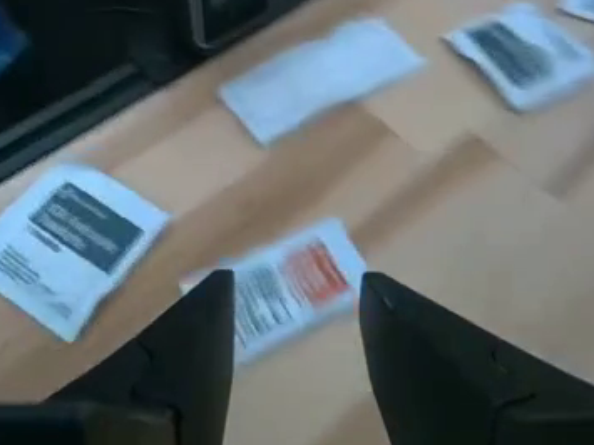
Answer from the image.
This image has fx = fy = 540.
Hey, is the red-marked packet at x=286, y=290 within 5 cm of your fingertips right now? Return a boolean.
false
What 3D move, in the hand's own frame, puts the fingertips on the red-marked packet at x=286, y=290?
right 0.2 cm; down 3.8 cm; forward 6.7 cm
